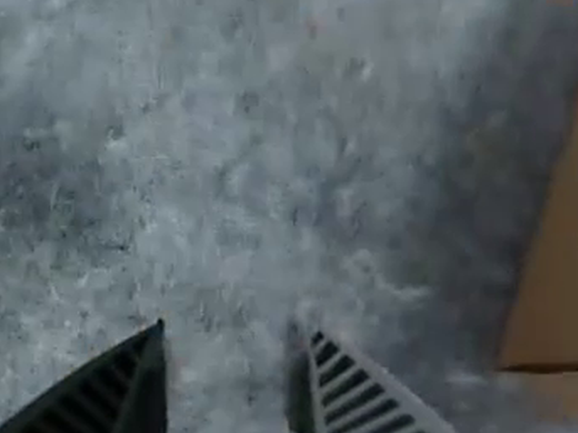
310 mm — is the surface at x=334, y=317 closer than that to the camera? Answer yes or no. Yes.
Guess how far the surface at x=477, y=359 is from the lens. 20.8 cm.
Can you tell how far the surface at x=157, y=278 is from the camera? 18.3 cm.
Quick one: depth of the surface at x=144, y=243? 18.4 cm.
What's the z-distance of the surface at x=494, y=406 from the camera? 20.7 cm.
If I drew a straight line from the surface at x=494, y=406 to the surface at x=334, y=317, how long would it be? 5.0 cm.
